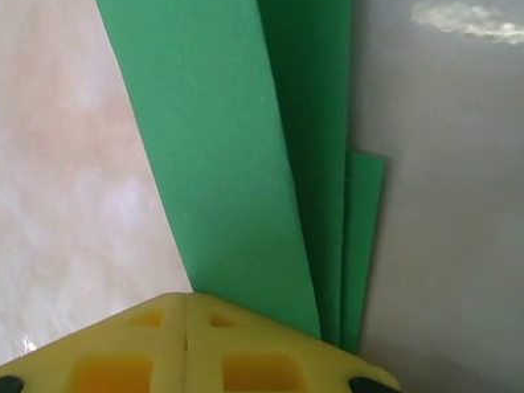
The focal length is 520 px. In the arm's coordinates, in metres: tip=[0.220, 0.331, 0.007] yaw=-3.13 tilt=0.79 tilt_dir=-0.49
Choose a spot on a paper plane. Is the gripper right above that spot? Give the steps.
Paper plane: pixel (228, 39)
Spot straight below the gripper: (203, 312)
Error right in the image ~ 0.015 m
Error up in the image ~ 0.049 m
Image right, in the arm's axes = (cos(yaw), sin(yaw)) = (cos(-3.13), sin(-3.13)) = (-1.000, -0.012)
Image up, in the arm's axes = (-sin(yaw), cos(yaw)) = (0.012, -1.000)
Move = error right * image right + error up * image up = 0.015 * (-1.000, -0.012) + 0.049 * (0.012, -1.000) = (-0.014, -0.049) m
Target = tip + move = (0.220, 0.331) + (-0.014, -0.049) = (0.206, 0.282) m
Distance to move = sqrt((-0.014)**2 + (-0.049)**2) = 0.051 m
Lined up (within 0.02 m)? 0.051 >= 0.02, so no
